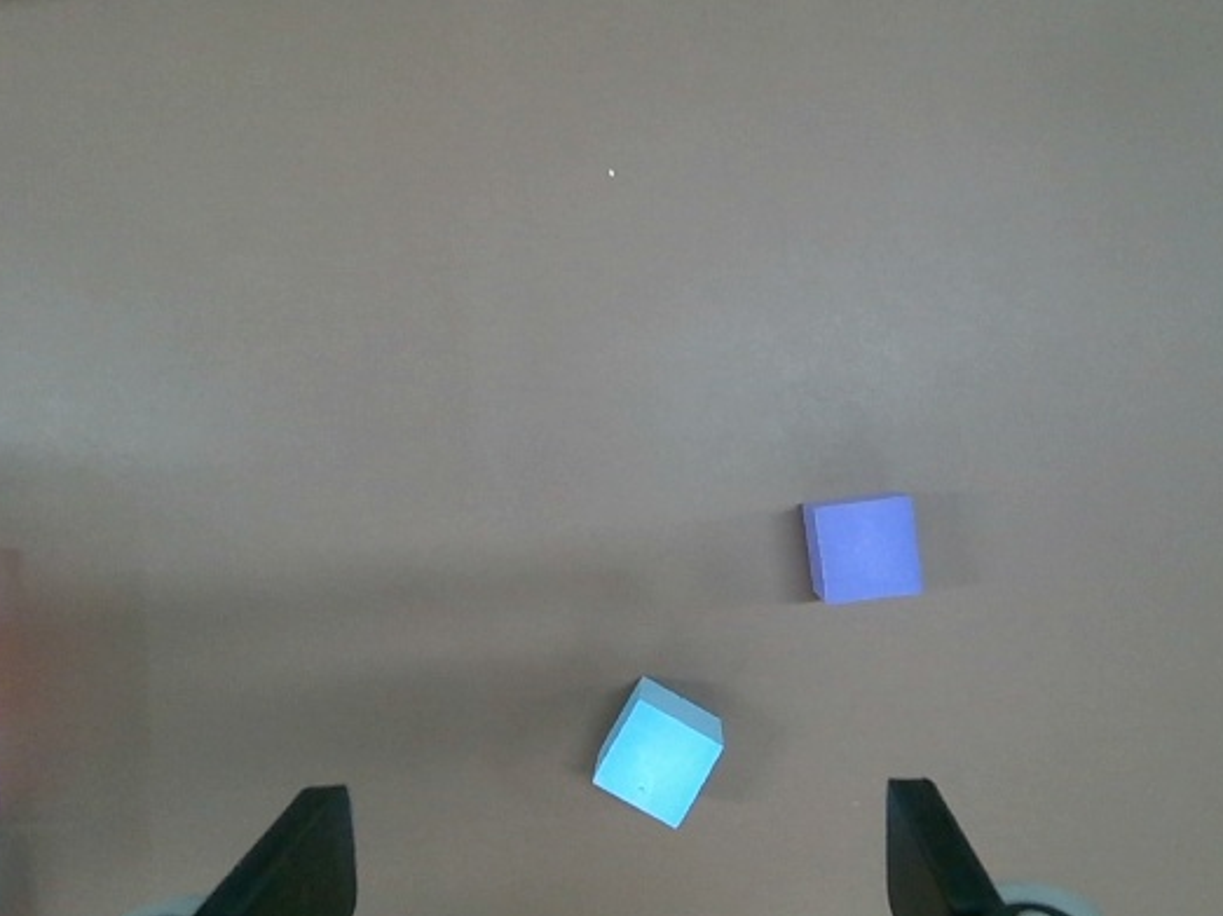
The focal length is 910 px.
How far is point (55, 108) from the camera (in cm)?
60.1
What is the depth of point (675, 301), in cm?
60.2
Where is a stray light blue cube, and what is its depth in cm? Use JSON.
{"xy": [661, 750], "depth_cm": 55.0}
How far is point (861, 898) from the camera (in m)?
0.61
